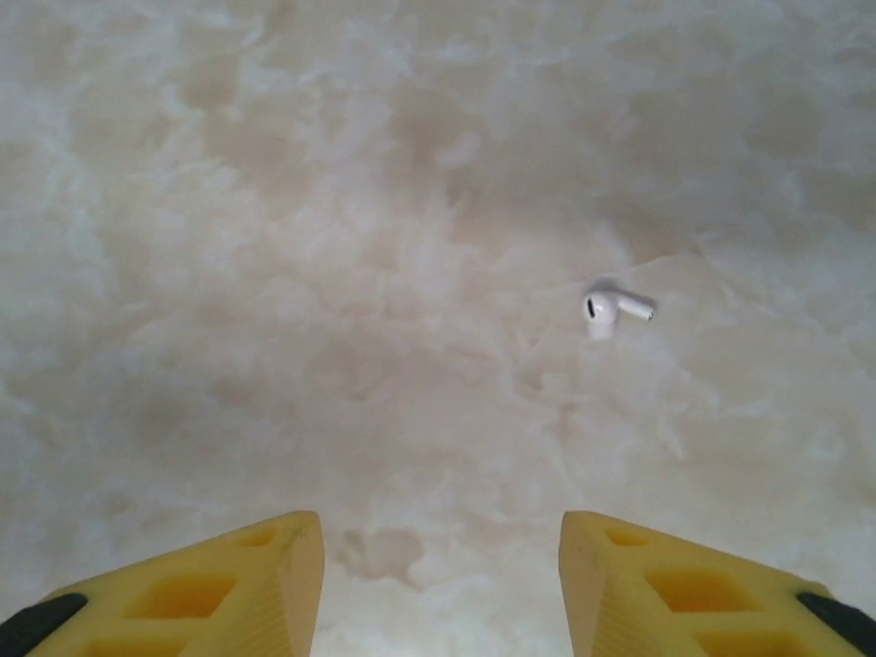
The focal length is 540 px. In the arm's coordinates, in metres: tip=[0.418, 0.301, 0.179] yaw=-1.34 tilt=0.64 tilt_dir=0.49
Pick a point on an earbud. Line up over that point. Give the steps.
Earbud: pixel (604, 307)
Spot straight below the gripper: (505, 465)
Gap right in the image ≈ 0.048 m
Gap up in the image ≈ 0.072 m
Image right, in the arm's axes = (cos(yaw), sin(yaw)) = (cos(-1.34), sin(-1.34)) = (0.229, -0.973)
Image up, in the arm's axes = (-sin(yaw), cos(yaw)) = (0.973, 0.229)
Move = gap right * image right + gap up * image up = 0.048 * (0.229, -0.973) + 0.072 * (0.973, 0.229) = (0.081, -0.030) m
Goal = tip + move = (0.418, 0.301) + (0.081, -0.030) = (0.499, 0.271) m
Length of the move = sqrt(0.081^2 + (-0.030)^2) = 0.086 m
Lined up to begin with (within 0.02 m)? 0.086 >= 0.02, so no
